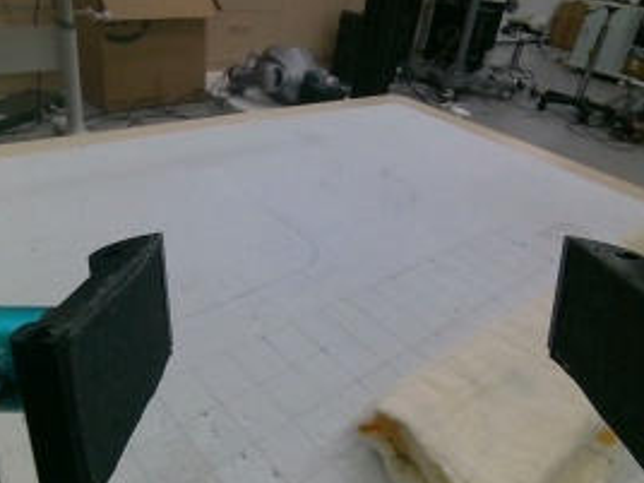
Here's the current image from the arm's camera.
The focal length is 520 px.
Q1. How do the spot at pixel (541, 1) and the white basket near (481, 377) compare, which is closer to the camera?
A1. I can't find the white basket in this picture.

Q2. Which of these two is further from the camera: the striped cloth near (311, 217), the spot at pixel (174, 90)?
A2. I can't see the striped cloth here.

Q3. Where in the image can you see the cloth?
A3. (508, 431)

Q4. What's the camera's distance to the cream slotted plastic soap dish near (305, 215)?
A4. I can't answer that: there isn't a cream slotted plastic soap dish in the photo.

